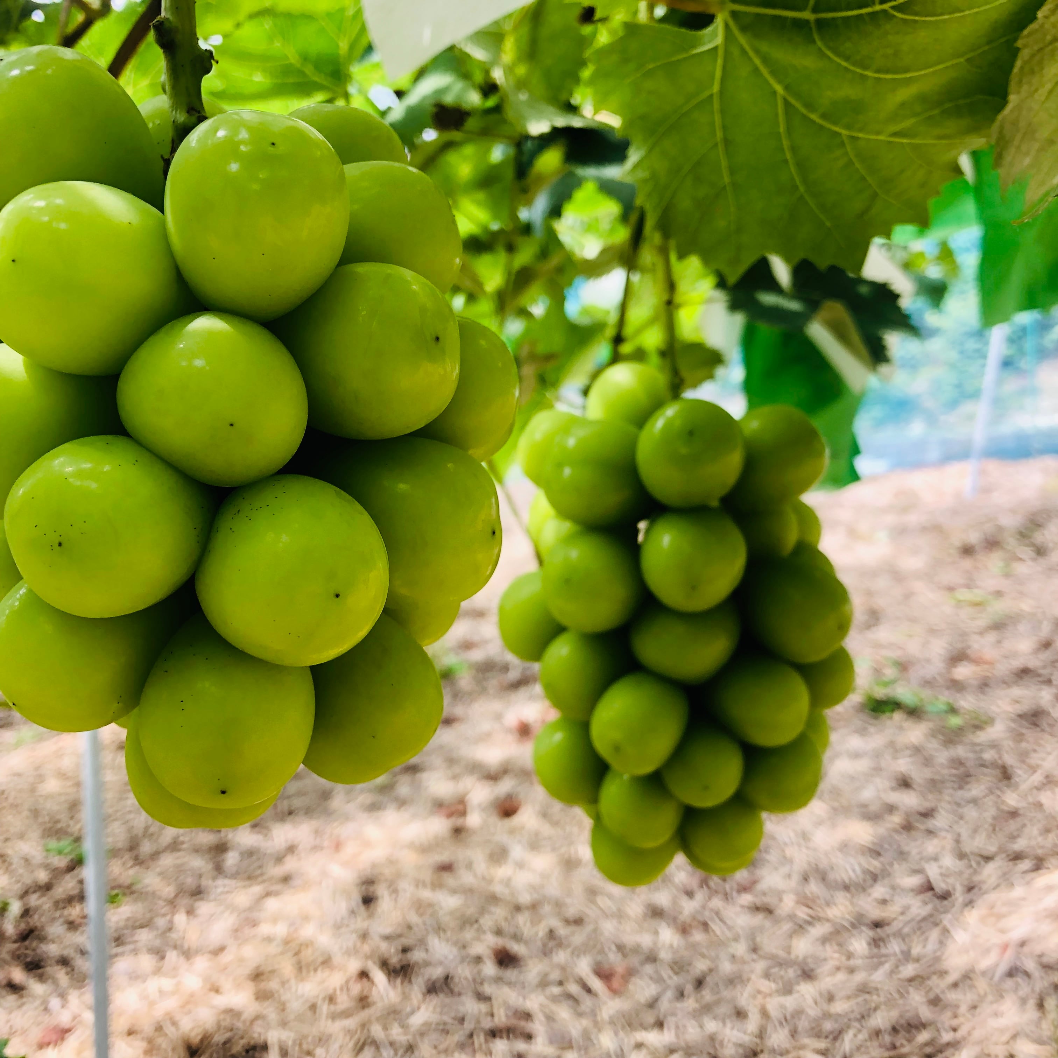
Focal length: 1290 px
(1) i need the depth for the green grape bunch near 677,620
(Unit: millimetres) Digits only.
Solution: 351
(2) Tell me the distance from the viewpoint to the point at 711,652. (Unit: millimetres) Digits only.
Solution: 350
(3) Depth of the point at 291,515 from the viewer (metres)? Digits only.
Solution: 0.225
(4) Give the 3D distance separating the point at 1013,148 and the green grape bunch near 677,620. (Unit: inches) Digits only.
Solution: 5.6
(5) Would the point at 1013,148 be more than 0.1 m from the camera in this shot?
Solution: Yes.
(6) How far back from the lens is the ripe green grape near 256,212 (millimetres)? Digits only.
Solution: 225
